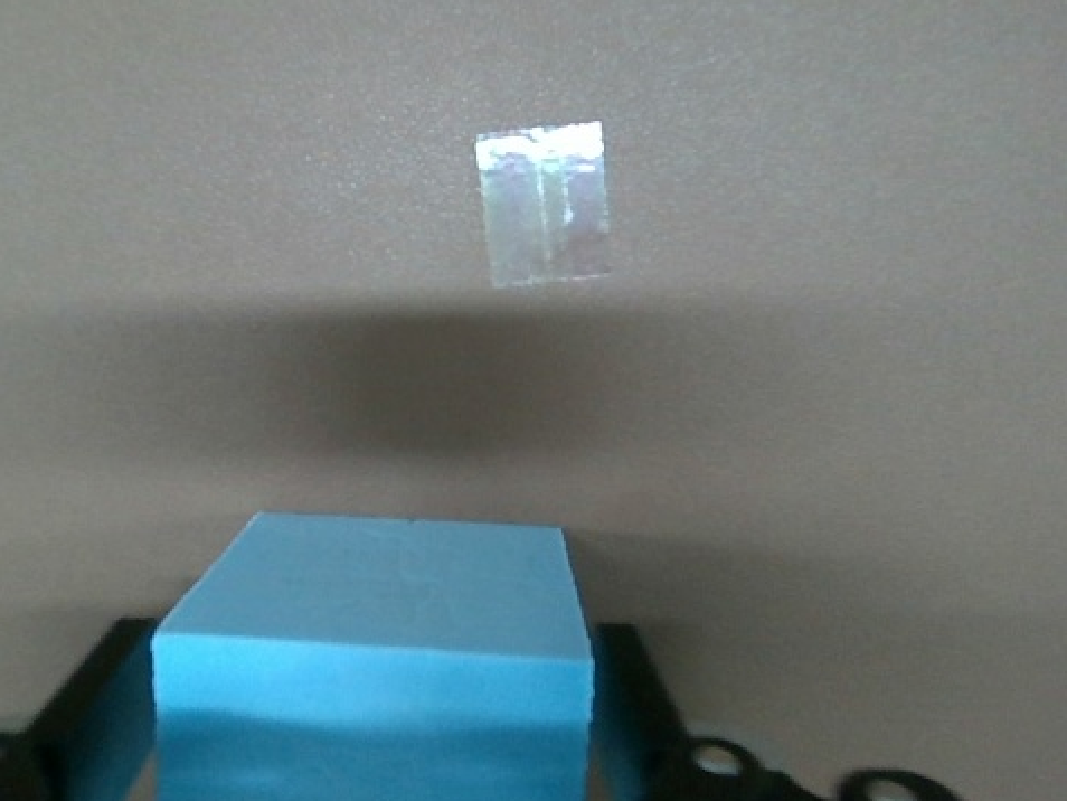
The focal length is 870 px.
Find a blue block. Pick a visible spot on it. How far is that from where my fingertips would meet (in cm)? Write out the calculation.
Where the fingertips would meet: pixel (377, 650), depth ~ 16.4 cm
Blue block: pixel (376, 681), depth ~ 12.0 cm
Ahead = object depth - fingertip depth = 12.0 - 16.4 = -4.4 cm
Right of the fingertips ~ 0.3 cm
Down from the fingertips ~ -1.3 cm
Straight-line distance = sqrt(ahead**2 + right**2 + down**2) = sqrt((-4.4)**2 + 0.3**2 + (-1.3)**2) = 4.6 cm
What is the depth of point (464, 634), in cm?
12.6
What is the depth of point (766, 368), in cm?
16.3
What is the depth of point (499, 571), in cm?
14.9
